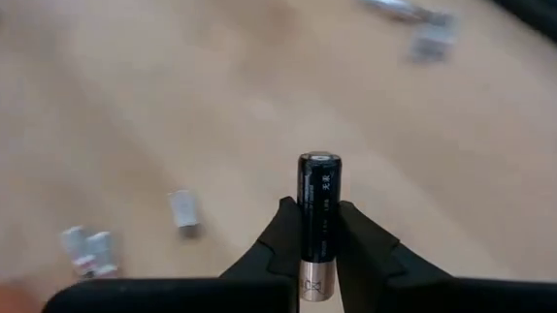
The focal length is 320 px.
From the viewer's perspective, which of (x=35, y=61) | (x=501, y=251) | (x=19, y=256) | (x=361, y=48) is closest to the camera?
(x=501, y=251)

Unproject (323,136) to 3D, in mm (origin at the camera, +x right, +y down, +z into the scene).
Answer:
(38, -17, 262)

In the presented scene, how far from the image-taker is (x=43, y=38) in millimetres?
341

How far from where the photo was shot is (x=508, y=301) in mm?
35

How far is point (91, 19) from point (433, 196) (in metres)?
0.368

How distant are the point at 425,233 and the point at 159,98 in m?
0.258

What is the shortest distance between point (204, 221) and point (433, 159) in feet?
0.633

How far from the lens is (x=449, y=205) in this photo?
0.760ft

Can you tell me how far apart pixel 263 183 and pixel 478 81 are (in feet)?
0.627

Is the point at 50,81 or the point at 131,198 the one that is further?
the point at 50,81

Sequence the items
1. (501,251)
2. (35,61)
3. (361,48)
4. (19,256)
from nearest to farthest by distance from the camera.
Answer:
(501,251) → (361,48) → (19,256) → (35,61)

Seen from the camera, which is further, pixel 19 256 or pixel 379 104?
pixel 19 256

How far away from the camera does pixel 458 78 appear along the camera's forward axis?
9.69 inches

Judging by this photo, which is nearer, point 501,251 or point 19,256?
point 501,251

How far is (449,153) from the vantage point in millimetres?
238

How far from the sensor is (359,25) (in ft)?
0.890

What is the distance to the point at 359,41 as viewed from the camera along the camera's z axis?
26.9cm

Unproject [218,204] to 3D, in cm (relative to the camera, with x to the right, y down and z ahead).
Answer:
(-5.0, 4.1, 27.0)

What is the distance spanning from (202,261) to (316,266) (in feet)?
0.640

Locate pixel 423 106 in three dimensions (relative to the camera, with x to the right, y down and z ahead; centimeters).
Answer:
(11.7, -4.0, 24.9)

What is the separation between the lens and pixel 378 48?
0.264 meters

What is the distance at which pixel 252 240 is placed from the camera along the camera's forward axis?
0.259m

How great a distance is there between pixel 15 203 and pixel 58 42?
168 millimetres
